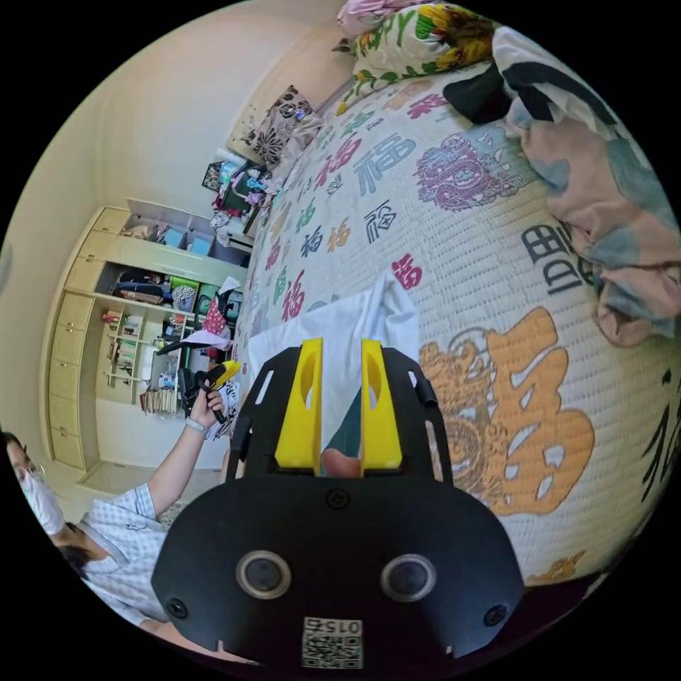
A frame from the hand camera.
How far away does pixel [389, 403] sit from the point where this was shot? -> ~3.1 inches
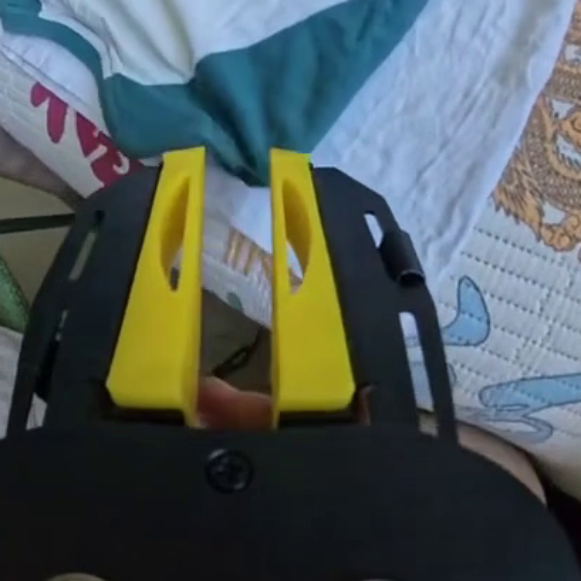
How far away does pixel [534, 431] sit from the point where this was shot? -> ~7.5 inches
